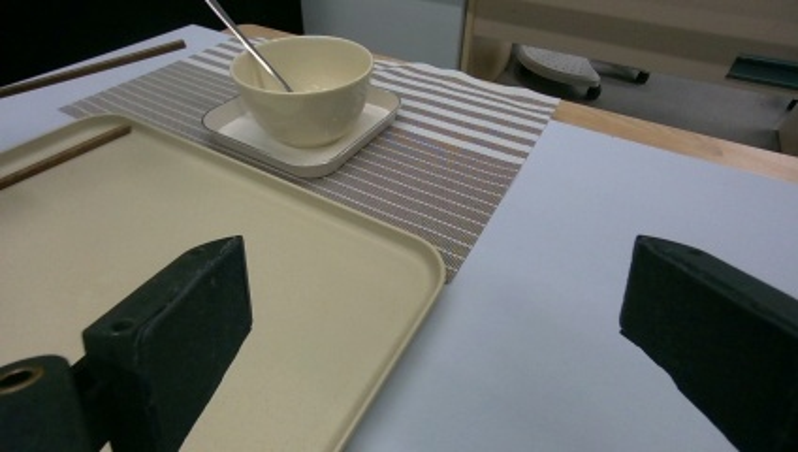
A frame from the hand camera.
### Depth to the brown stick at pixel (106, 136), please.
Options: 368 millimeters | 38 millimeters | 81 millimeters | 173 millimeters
368 millimeters

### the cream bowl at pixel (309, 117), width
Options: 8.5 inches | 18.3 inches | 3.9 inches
3.9 inches

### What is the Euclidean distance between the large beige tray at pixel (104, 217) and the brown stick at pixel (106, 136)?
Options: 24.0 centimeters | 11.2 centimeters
11.2 centimeters

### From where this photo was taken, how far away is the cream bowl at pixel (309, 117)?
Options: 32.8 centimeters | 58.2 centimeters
32.8 centimeters

